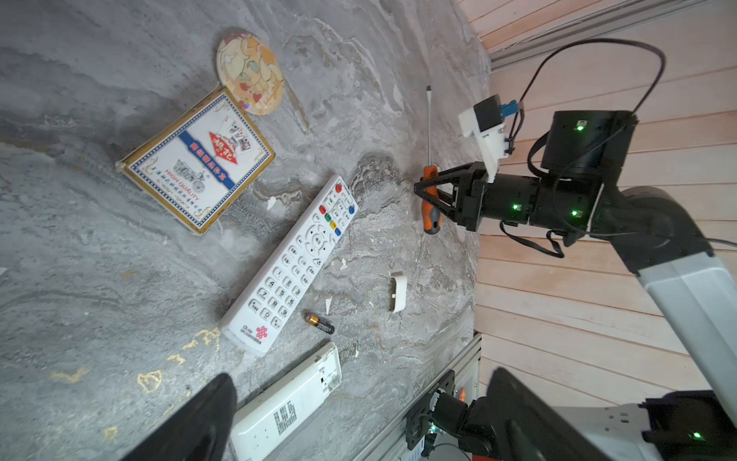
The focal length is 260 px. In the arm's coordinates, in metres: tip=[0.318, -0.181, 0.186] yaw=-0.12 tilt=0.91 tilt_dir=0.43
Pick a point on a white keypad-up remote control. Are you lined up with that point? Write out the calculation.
White keypad-up remote control: pixel (252, 324)
Where the gripper would land if lowered straight down: (199, 300)
Gap right in the picture ≈ 0.033 m
Gap up in the picture ≈ -0.022 m
Picture right, in the arm's axes = (cos(yaw), sin(yaw)) = (cos(-0.12), sin(-0.12)) = (0.993, -0.120)
Picture up, in the arm's axes = (-sin(yaw), cos(yaw)) = (0.120, 0.993)
Move = gap right × picture right + gap up × picture up = 0.033 × (0.993, -0.120) + (-0.022) × (0.120, 0.993) = (0.030, -0.026) m
Target = tip + move = (0.318, -0.181) + (0.030, -0.026) = (0.348, -0.207) m
Distance to move = √(0.030² + (-0.026)²) = 0.040 m
Lined up (within 0.02 m)? 0.040 ≥ 0.02, so no
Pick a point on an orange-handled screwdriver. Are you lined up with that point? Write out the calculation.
Orange-handled screwdriver: pixel (431, 213)
Where the gripper would land if lowered straight down: (199, 300)
Gap right in the picture ≈ 0.325 m
Gap up in the picture ≈ 0.074 m
Picture right, in the arm's axes = (cos(yaw), sin(yaw)) = (cos(-0.12), sin(-0.12)) = (0.993, -0.120)
Picture up, in the arm's axes = (-sin(yaw), cos(yaw)) = (0.120, 0.993)
Move = gap right × picture right + gap up × picture up = 0.325 × (0.993, -0.120) + 0.074 × (0.120, 0.993) = (0.332, 0.034) m
Target = tip + move = (0.318, -0.181) + (0.332, 0.034) = (0.650, -0.147) m
Distance to move = √(0.332² + 0.034²) = 0.334 m
Lined up (within 0.02 m)? 0.334 ≥ 0.02, so no
